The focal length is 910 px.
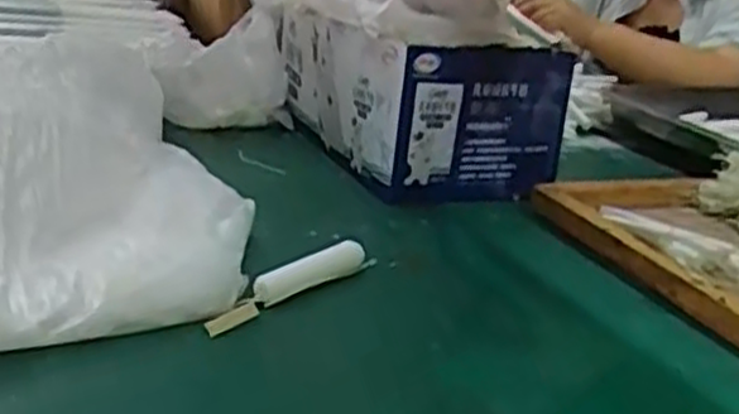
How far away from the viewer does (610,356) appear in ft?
1.752

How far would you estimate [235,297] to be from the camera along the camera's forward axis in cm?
51.7

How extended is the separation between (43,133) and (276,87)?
39.3cm

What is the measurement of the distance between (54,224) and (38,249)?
0.130 ft

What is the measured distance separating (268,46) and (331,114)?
0.297ft

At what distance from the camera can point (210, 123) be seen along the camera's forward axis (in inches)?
33.81

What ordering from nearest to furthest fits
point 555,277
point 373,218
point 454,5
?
point 555,277, point 373,218, point 454,5

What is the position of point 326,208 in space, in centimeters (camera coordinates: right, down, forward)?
(-3.4, 0.1, 71.0)

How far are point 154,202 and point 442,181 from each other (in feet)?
0.920

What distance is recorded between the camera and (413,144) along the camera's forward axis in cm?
72.9

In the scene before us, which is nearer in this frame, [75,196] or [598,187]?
[75,196]

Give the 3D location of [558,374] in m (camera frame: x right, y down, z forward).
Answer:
(0.105, 0.093, 0.506)

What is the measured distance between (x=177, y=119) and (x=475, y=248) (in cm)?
32.5

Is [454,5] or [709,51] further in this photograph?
[709,51]

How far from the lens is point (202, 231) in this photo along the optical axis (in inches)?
21.29

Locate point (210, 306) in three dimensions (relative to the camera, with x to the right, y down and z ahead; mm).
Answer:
(-88, 55, 504)

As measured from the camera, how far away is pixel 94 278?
46.7 cm

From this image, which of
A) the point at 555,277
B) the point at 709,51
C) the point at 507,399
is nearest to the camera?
the point at 507,399

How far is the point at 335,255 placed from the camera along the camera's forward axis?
58.4 cm

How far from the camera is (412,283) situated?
59.7cm

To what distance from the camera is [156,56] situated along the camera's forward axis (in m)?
0.815

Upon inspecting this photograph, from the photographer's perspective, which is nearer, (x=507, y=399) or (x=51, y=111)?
(x=507, y=399)

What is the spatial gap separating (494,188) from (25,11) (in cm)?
58.5
